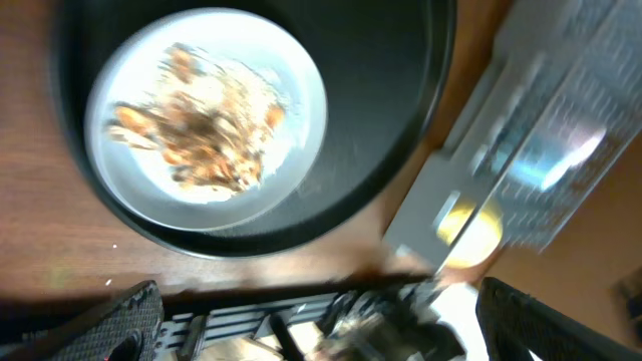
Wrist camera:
What distance separates pixel (x=197, y=244) from the camera?
=> 317 mm
Is it the case that pixel (x=289, y=271) lies farther from the camera than pixel (x=259, y=256)? Yes or no?
=> Yes
Can you tell how far pixel (x=208, y=317) is from the camera?
=> 373 mm
